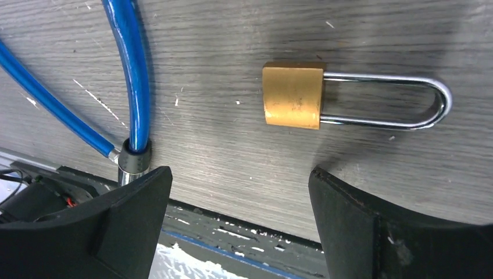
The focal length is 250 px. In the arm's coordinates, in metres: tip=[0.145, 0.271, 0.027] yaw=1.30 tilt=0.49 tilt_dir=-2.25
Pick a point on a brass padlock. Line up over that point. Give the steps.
Brass padlock: pixel (293, 79)
Where the gripper would land: (251, 154)
Offset right in the image ≈ 0.024 m
Offset up in the image ≈ 0.063 m
Image right, in the arm's axes = (cos(yaw), sin(yaw)) = (cos(1.30), sin(1.30)) = (0.267, 0.964)
Image up, in the arm's axes = (-sin(yaw), cos(yaw)) = (-0.964, 0.267)
Move = offset right × image right + offset up × image up = 0.024 × (0.267, 0.964) + 0.063 × (-0.964, 0.267) = (-0.054, 0.040) m
Goal = tip + move = (0.145, 0.271) + (-0.054, 0.040) = (0.091, 0.311) m
Length of the move = √((-0.054)² + 0.040²) = 0.067 m
Lined up before moving (within 0.02 m)? 0.067 ≥ 0.02, so no
